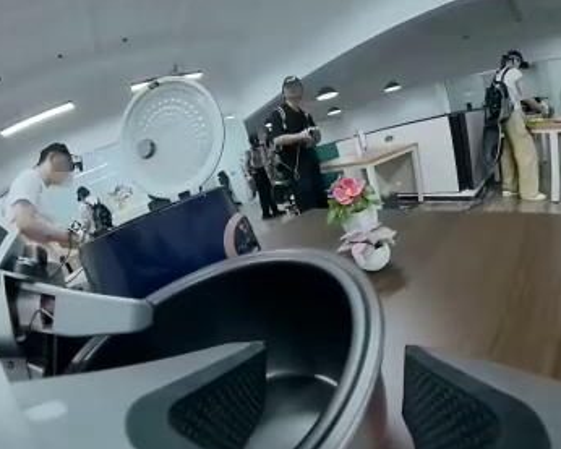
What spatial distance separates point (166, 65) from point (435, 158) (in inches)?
204.26

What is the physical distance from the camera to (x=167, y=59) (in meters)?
4.227

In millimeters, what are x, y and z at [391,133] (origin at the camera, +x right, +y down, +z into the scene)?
(1299, -1111, 2639)

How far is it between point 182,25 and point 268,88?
1.895 m

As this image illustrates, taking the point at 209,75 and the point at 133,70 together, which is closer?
the point at 133,70

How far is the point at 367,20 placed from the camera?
2.302 m

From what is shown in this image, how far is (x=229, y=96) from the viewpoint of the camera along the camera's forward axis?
551.2 centimetres

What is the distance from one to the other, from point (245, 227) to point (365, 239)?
0.629 feet

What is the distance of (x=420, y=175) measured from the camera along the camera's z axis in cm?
253.5

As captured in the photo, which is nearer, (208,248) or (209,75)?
(208,248)

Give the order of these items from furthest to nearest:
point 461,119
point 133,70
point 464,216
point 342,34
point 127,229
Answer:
1. point 133,70
2. point 342,34
3. point 461,119
4. point 464,216
5. point 127,229

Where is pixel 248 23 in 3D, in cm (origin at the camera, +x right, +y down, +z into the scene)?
(-72.8, -363.3, 381.8)

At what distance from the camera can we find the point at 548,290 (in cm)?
17.9

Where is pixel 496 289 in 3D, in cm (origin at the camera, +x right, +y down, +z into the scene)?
(26.9, 8.4, 22.9)

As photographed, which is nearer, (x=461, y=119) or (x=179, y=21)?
(x=461, y=119)

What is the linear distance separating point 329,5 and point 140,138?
11.550ft

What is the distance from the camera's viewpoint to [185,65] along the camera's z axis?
4631mm

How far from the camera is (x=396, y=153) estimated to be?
2.225 m

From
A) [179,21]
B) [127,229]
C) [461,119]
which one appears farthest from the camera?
[179,21]

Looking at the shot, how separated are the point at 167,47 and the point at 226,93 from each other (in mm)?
1786

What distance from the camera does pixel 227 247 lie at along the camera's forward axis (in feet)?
1.178

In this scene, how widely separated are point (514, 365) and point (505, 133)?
267.8cm

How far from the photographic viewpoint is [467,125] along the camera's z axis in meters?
1.954
